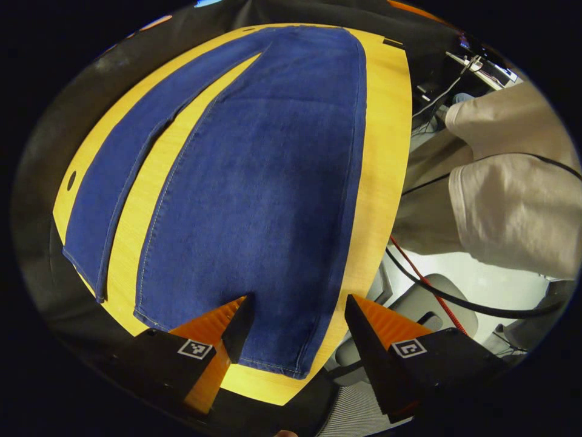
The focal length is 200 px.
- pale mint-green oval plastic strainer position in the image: no pale mint-green oval plastic strainer in view
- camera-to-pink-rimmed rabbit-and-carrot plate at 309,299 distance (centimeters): no pink-rimmed rabbit-and-carrot plate in view
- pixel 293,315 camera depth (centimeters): 12.4
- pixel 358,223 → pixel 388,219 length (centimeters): 2.5
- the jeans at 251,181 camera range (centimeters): 15.1
